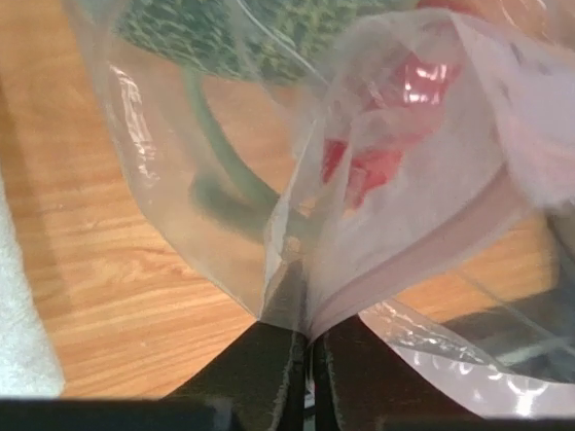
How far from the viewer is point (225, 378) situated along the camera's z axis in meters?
0.086

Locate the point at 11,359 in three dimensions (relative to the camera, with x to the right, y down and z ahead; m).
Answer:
(-0.102, 0.053, 0.254)

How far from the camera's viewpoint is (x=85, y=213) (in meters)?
0.300

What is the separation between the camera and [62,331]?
0.318 metres

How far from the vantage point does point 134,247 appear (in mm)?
315

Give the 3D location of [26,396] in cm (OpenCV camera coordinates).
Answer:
(-10.0, 6.9, 26.1)

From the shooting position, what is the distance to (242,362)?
0.092 meters

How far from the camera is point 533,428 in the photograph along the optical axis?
0.033 meters

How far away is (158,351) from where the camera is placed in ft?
1.116

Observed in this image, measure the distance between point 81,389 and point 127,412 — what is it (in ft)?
1.055

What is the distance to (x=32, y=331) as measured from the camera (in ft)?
0.872

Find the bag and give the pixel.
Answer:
(514, 114)
